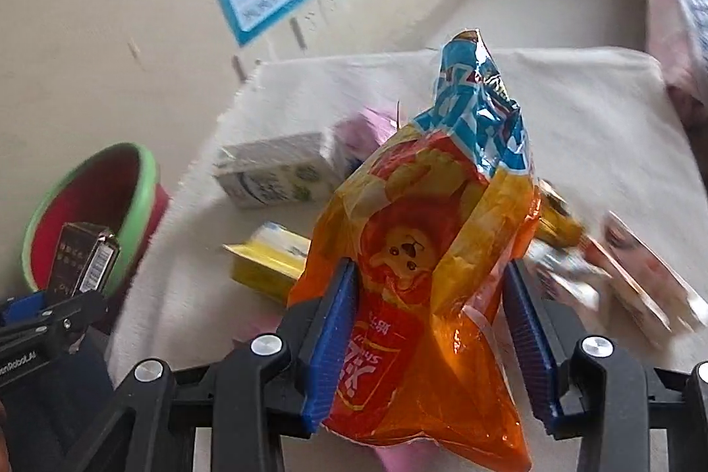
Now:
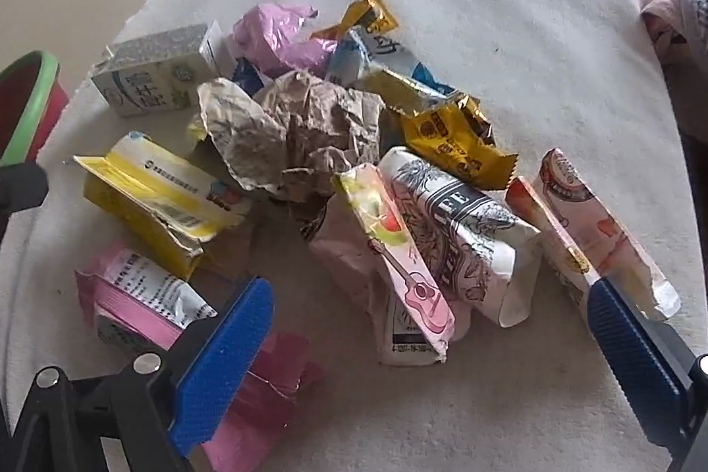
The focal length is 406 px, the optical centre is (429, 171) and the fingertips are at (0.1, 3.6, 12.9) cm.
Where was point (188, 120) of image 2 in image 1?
[316, 213]
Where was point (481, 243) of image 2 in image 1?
[573, 287]
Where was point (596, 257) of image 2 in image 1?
[648, 286]
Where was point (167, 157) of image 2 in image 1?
[307, 244]
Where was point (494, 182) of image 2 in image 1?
[570, 241]
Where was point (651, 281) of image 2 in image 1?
[689, 299]
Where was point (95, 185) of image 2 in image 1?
[246, 268]
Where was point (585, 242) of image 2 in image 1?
[639, 277]
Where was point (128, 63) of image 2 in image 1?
[253, 165]
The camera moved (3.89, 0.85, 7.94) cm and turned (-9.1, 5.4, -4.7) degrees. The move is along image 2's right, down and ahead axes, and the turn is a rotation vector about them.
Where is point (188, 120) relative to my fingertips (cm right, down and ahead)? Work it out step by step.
Same point in image 1: (316, 213)
Lens distortion: too large to triangulate
Estimated depth: about 26.4 cm
Right of the camera: about -18.1 cm
Down from the camera: about -3.8 cm
Offset = (right, down, depth) - fingertips = (-18.1, -3.8, 26.4) - (0.1, 3.6, 12.9) = (-18.2, -7.4, 13.5) cm
Is that point where the fingertips would close? no
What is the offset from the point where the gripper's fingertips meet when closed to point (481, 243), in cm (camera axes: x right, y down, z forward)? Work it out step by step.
Same point in image 1: (573, 287)
Lens distortion: too large to triangulate
Estimated depth: about 17.1 cm
Right of the camera = (x - centre x) * depth / focal length = (481 - 429) * 17.1 / 406 = 2.2 cm
Down from the camera = (y - centre y) * depth / focal length = (243 - 171) * 17.1 / 406 = 3.0 cm
Offset = (right, down, depth) - fingertips = (2.2, 3.0, 17.1) - (0.1, 3.6, 12.9) = (2.1, -0.6, 4.2) cm
Is that point where the fingertips would close? no
